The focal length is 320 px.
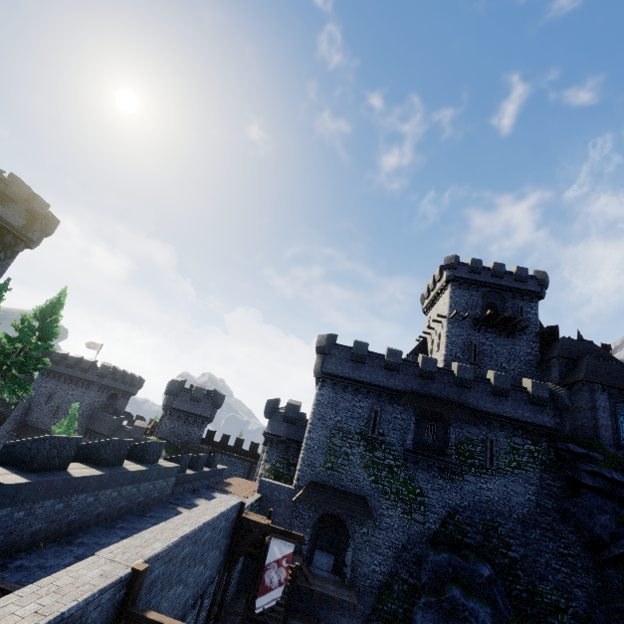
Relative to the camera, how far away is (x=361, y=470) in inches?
995

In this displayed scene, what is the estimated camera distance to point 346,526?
23701 mm

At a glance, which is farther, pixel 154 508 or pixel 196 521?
pixel 154 508

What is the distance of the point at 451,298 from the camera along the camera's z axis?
3709 centimetres

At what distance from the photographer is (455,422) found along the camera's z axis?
26448mm

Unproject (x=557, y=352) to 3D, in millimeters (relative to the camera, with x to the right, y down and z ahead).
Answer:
(24020, 4038, 31216)

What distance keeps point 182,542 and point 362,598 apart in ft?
64.8

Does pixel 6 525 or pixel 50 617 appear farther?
pixel 6 525

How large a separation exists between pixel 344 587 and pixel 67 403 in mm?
46100

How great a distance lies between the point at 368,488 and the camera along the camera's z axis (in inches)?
975

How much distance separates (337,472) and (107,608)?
2136 cm

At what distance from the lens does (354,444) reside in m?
26.0

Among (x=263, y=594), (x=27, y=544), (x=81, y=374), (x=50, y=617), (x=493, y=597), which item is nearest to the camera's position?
(x=50, y=617)

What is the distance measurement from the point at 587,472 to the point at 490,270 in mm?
21891

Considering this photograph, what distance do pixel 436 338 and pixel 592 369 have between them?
14307 millimetres

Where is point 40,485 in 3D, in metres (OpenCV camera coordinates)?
(-7.09, 4.53, 8.31)

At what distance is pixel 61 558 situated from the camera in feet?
27.4

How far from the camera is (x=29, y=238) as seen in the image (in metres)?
29.9

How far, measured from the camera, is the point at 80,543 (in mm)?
9413

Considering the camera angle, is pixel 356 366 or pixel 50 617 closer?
pixel 50 617

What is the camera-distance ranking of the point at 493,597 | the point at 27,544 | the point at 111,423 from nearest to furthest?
1. the point at 27,544
2. the point at 493,597
3. the point at 111,423

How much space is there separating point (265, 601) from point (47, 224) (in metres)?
36.3

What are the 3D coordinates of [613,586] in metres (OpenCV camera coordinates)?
(19.79, 18.05, 21.08)
